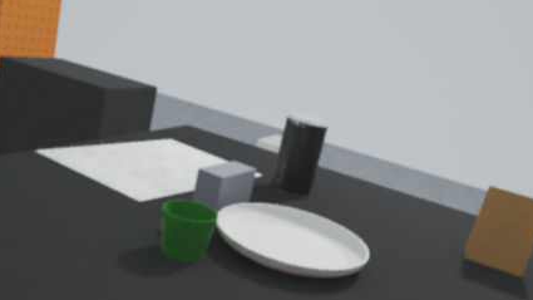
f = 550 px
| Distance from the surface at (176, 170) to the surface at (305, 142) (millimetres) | 205 |
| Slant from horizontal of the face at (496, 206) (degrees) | 90 |
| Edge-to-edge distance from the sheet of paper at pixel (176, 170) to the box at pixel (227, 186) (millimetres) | 44 |
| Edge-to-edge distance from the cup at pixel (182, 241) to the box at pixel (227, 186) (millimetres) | 86 |
